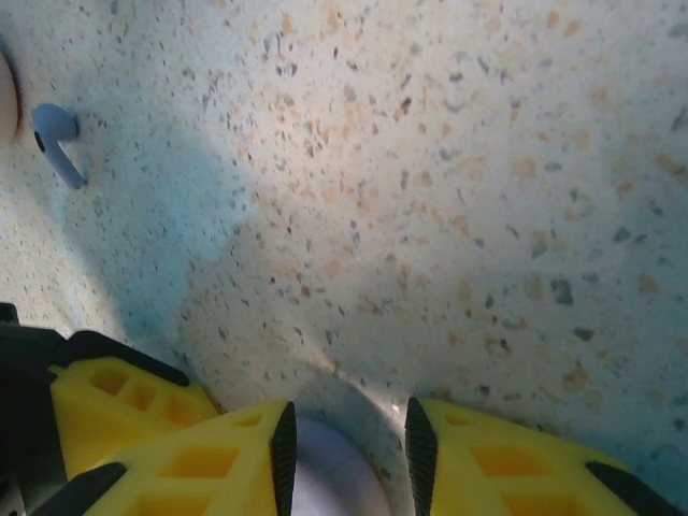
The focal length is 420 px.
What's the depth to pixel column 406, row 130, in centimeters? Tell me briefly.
In camera coordinates, pixel column 406, row 130 has a depth of 8.2cm.

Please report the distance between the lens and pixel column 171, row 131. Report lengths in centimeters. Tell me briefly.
Pixel column 171, row 131 lies at roughly 12.8cm from the camera.

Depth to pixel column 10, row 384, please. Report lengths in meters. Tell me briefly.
The z-distance from the camera to pixel column 10, row 384 is 0.112m.

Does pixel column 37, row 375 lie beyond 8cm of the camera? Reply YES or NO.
YES.

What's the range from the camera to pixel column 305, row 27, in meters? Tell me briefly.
Along the camera's viewing axis, pixel column 305, row 27 is 0.092m out.

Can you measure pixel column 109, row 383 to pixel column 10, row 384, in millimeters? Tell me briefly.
As the crow flies, pixel column 109, row 383 to pixel column 10, row 384 is 24mm.

